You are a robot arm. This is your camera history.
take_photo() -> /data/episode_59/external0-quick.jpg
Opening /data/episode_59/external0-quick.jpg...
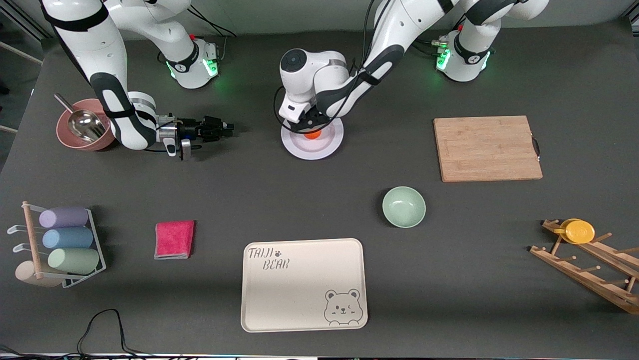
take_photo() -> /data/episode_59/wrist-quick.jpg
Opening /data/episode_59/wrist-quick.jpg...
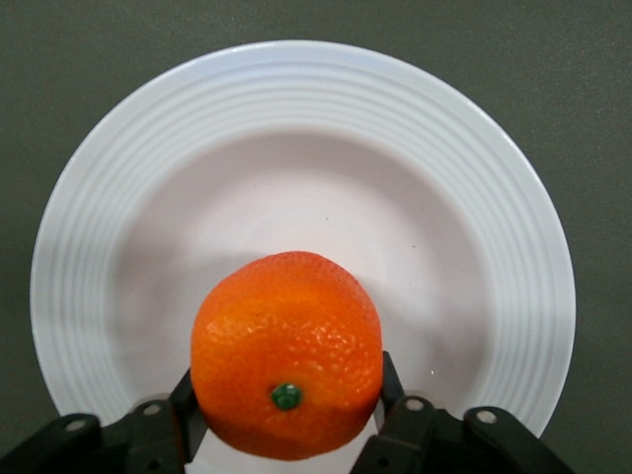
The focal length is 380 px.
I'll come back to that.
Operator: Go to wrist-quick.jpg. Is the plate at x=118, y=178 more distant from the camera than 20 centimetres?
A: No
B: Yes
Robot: A
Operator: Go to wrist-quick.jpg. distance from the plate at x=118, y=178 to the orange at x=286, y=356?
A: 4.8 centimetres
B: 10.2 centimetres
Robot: B
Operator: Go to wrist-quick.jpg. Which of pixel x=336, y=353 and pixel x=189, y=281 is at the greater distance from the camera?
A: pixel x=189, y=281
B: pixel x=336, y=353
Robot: A
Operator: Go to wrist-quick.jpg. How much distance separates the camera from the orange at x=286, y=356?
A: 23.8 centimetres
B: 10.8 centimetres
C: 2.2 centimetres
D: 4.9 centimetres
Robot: B
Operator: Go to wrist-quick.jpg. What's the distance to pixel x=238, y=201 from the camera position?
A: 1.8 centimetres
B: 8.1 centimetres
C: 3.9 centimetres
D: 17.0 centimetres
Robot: D
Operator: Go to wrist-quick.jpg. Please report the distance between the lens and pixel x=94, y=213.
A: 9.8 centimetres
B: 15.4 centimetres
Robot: B
